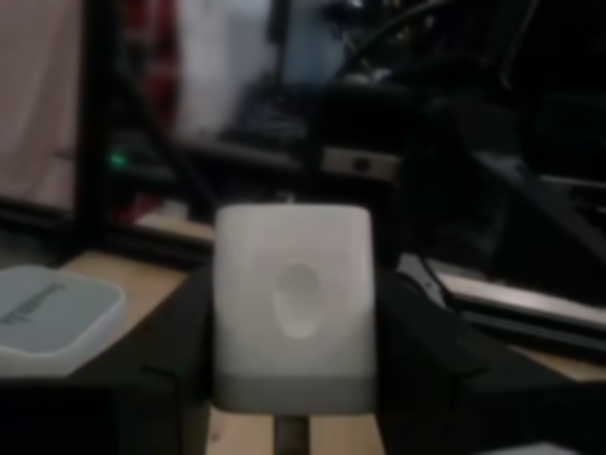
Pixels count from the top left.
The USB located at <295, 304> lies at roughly 0.082 metres from the camera.
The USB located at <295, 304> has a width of 0.031 metres.
